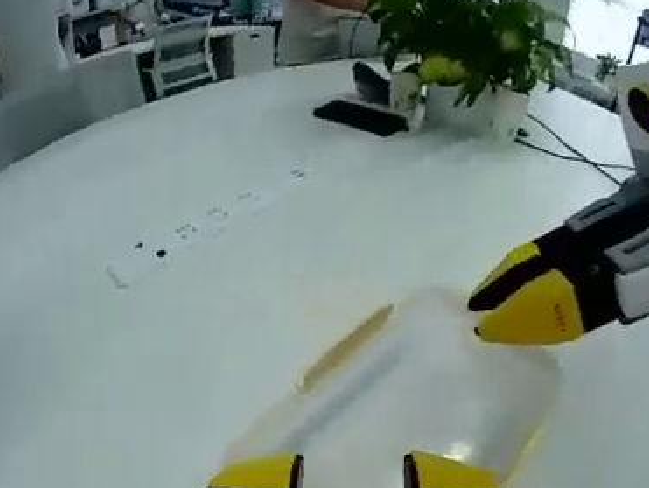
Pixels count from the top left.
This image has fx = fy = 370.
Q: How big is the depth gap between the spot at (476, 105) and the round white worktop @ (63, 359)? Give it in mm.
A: Approximately 353mm.
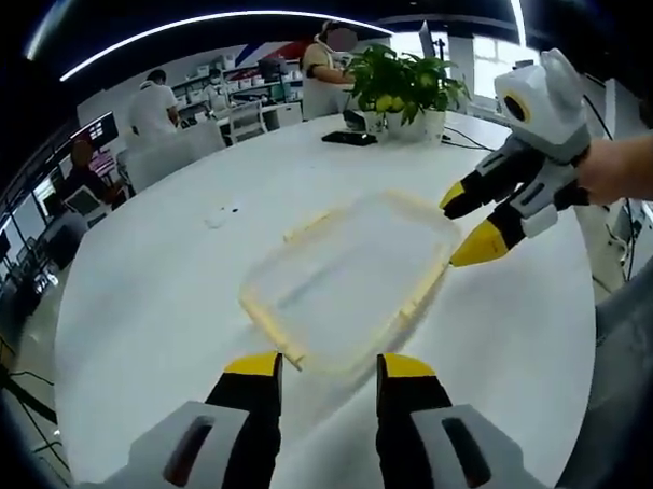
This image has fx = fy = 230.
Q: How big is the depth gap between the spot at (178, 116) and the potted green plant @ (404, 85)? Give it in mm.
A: Approximately 1249mm.
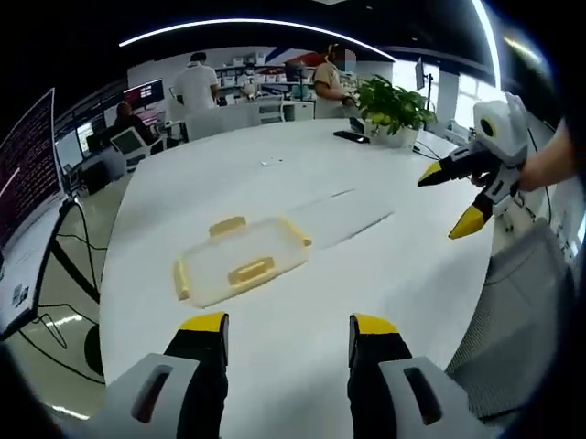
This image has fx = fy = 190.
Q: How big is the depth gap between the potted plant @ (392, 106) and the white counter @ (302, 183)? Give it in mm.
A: Approximately 171mm.
